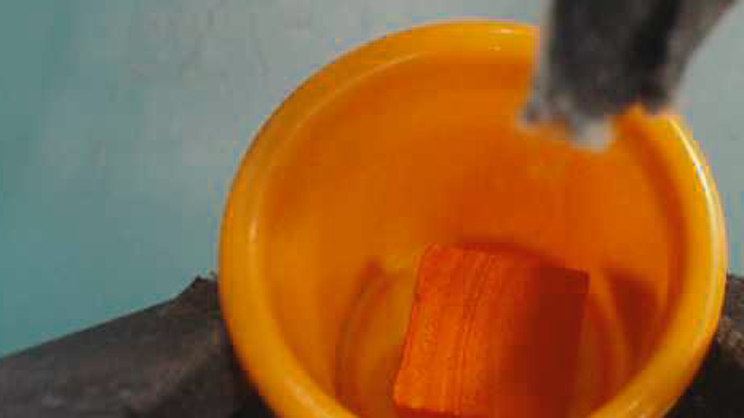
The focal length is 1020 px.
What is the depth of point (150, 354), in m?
0.098
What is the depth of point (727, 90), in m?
0.266
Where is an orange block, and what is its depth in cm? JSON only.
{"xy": [489, 340], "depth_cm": 13.5}
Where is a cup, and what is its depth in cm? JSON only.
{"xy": [321, 197], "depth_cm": 13.0}
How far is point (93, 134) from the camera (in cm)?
27.1
